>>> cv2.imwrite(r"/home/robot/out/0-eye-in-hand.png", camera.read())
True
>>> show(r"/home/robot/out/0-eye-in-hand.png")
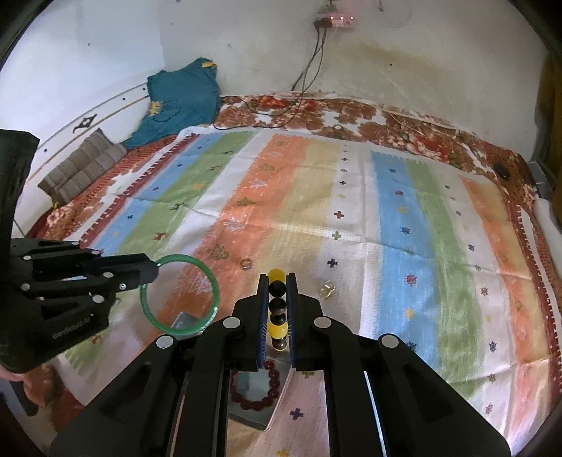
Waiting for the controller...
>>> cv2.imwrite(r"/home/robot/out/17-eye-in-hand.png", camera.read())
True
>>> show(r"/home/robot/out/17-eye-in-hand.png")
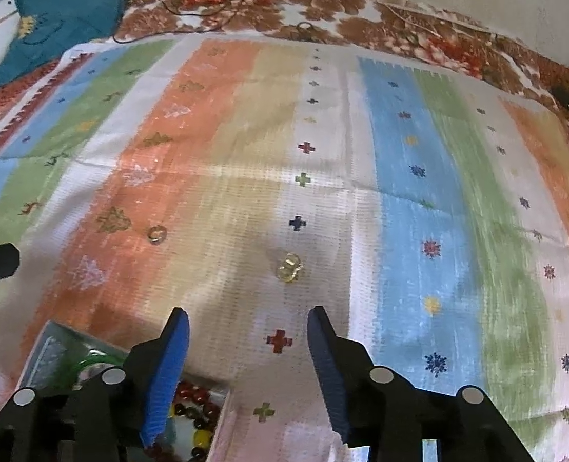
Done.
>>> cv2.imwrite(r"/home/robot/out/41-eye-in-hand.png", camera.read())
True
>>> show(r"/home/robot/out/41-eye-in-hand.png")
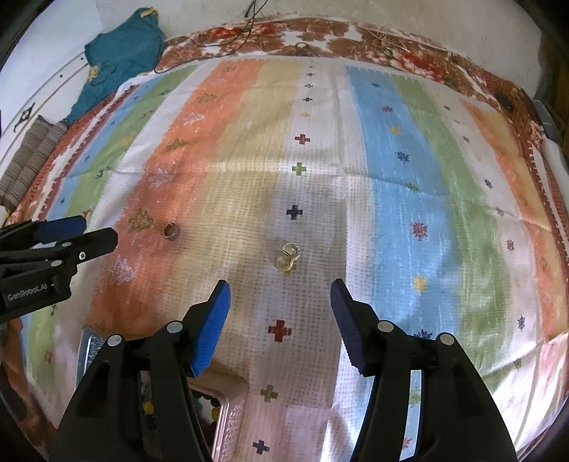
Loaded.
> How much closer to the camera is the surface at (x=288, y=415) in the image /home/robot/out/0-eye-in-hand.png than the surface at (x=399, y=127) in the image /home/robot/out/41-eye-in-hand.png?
107 mm
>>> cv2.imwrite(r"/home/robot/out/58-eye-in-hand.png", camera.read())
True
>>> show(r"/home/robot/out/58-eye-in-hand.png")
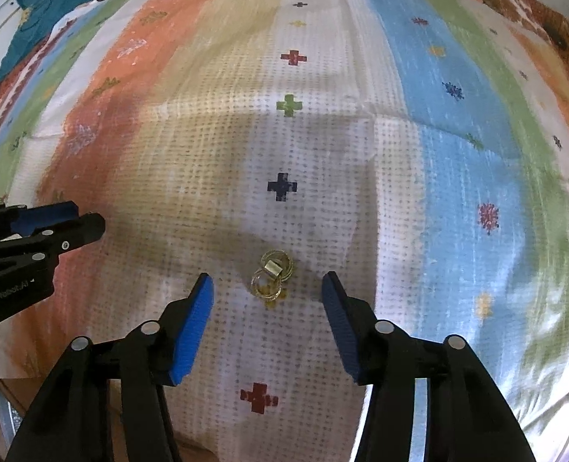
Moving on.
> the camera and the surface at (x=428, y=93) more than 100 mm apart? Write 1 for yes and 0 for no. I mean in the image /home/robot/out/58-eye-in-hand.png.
1
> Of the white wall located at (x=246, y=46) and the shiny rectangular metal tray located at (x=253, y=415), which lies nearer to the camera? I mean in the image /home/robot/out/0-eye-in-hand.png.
The shiny rectangular metal tray
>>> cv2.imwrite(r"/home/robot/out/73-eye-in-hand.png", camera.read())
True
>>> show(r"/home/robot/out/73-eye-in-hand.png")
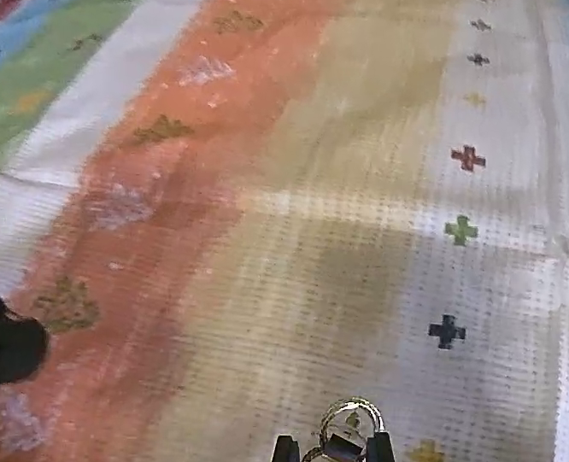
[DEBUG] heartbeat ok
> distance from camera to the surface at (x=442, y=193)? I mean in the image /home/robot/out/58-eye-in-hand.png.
Around 133 mm
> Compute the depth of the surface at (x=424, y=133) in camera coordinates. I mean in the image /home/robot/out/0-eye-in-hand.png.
Around 651 mm
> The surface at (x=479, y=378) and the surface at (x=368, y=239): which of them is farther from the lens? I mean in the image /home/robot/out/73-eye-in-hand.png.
The surface at (x=368, y=239)
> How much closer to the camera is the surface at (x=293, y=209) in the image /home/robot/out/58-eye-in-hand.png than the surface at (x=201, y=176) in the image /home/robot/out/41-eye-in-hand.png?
120 mm
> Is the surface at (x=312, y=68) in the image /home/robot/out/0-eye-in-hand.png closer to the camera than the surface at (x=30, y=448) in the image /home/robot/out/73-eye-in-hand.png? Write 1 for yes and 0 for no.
0
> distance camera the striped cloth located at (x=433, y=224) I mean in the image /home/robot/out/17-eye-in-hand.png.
Around 316 mm
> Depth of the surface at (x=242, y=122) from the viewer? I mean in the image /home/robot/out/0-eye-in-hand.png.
Around 773 mm
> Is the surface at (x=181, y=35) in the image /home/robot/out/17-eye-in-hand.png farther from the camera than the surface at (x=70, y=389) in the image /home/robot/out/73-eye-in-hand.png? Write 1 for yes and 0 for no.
1
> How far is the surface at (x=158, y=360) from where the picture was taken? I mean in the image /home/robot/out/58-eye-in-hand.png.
Around 65 mm
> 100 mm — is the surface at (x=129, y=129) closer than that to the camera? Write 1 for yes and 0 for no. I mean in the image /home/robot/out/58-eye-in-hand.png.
0
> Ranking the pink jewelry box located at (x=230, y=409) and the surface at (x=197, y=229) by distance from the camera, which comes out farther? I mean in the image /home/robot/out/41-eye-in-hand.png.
The surface at (x=197, y=229)
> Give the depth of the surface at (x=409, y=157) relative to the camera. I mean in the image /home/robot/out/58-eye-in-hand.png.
Around 138 mm
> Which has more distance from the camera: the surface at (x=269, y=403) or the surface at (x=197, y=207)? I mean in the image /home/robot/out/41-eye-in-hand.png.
The surface at (x=197, y=207)
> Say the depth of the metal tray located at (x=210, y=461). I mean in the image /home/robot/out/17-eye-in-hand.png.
Around 132 mm
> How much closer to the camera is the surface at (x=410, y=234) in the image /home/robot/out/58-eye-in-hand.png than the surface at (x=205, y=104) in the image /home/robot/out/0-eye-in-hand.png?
676 mm
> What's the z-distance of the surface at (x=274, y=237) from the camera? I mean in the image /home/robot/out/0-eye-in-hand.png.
Around 383 mm
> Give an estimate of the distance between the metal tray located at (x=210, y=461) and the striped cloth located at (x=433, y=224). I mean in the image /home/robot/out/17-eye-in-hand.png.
Around 301 mm
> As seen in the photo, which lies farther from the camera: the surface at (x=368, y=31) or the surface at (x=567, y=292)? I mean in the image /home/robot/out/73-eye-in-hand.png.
The surface at (x=368, y=31)
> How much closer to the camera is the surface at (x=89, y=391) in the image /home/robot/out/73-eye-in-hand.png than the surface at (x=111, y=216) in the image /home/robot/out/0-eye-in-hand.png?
209 mm
